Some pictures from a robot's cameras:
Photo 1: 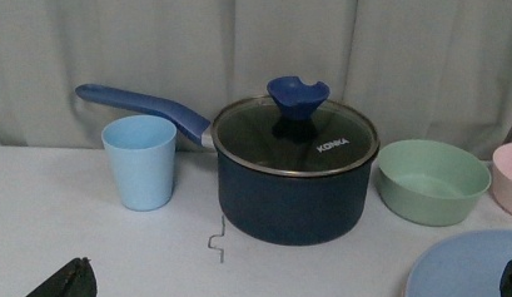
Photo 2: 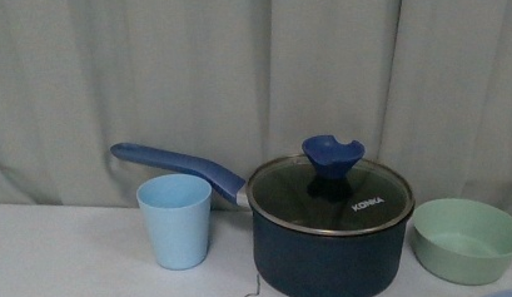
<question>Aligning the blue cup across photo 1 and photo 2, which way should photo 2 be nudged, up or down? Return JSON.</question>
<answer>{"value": "up"}</answer>
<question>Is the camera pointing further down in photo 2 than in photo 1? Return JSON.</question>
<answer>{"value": "no"}</answer>
